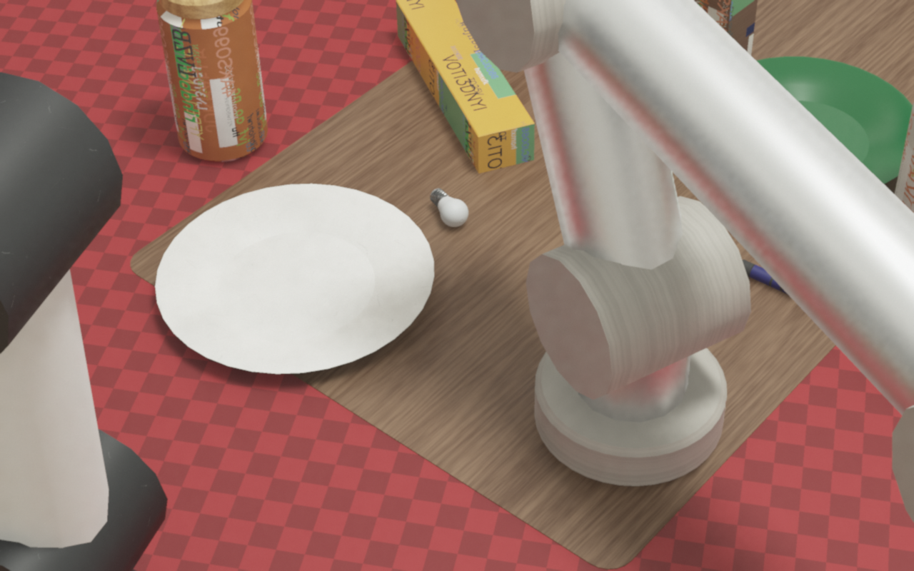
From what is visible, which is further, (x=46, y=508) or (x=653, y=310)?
(x=653, y=310)

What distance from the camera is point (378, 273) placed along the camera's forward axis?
3.917ft

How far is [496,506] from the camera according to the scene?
1046mm

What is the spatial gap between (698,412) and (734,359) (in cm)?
9.4

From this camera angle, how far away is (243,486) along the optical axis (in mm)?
1062

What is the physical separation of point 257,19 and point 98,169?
2.426ft

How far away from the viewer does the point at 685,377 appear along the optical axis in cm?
104.7

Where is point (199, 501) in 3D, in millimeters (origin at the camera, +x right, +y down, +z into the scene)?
(-161, 135, 1053)

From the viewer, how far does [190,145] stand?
128.9 cm

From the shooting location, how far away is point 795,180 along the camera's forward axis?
81.3cm

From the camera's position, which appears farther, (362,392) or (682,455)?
(362,392)

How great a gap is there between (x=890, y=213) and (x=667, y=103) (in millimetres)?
129

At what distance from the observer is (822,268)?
797 mm

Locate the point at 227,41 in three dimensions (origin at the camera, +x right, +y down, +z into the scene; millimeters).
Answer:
(-166, -177, 1221)

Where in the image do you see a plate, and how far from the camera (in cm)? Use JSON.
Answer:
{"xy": [294, 278], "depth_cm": 119.4}

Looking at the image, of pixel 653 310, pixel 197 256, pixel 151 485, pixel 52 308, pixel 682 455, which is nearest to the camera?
pixel 52 308

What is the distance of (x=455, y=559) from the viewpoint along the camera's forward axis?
3.334ft

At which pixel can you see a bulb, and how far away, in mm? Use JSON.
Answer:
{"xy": [450, 208], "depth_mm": 1223}

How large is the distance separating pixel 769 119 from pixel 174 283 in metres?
0.50
